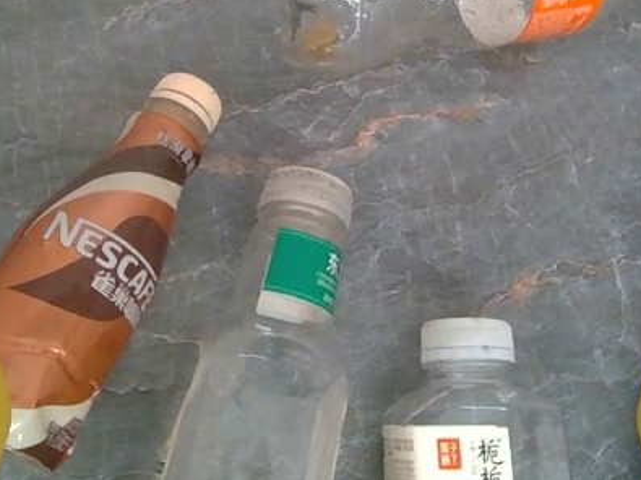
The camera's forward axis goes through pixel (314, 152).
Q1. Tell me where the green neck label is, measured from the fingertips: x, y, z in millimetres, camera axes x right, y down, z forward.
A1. (-6, 12, 158)

